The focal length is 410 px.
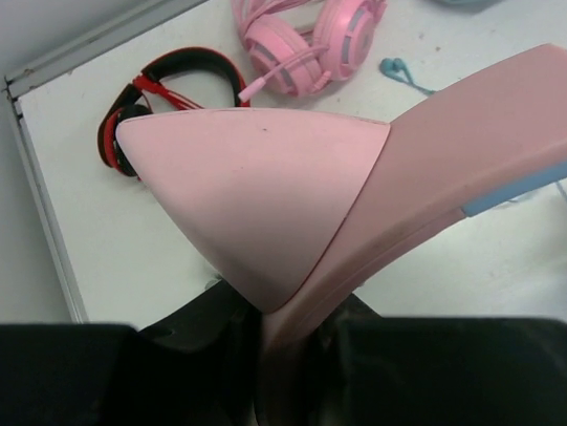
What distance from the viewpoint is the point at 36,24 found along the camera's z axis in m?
0.594

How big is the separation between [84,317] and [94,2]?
1.464 ft

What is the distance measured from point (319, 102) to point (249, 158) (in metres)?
0.455

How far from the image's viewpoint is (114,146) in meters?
0.482

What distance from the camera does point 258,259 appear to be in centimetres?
8.9

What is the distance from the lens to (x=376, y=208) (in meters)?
0.077

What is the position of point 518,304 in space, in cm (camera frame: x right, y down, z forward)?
(27.1, 10.6, 45.9)

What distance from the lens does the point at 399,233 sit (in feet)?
0.235

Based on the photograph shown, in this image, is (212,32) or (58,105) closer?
(212,32)

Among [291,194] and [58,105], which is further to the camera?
[58,105]

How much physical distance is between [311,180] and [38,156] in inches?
24.78

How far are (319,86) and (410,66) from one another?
0.134m

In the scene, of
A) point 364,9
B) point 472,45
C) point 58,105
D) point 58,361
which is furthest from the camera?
point 58,105

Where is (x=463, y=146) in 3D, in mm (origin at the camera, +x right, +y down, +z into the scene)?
(33, -12, 73)

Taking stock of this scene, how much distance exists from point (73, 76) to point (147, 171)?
23.57 inches

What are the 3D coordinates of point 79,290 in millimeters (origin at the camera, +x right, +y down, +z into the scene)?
(-279, 105, 570)

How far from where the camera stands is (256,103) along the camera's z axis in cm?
54.3

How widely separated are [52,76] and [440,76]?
0.553 metres

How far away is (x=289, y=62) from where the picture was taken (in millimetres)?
436

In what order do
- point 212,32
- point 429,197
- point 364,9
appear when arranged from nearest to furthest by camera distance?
point 429,197, point 364,9, point 212,32

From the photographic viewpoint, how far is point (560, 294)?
45.1 centimetres

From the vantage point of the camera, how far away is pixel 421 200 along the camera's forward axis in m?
0.071

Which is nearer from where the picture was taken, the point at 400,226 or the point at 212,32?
the point at 400,226
